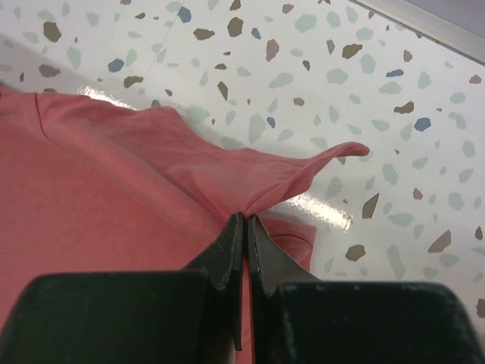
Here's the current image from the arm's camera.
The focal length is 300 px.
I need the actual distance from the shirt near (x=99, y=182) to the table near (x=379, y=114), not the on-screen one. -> approx 26.7 centimeters
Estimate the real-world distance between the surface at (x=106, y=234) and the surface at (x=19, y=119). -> About 13.0 centimeters, straight-line.
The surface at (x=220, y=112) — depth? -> It's 28.0 centimeters away.
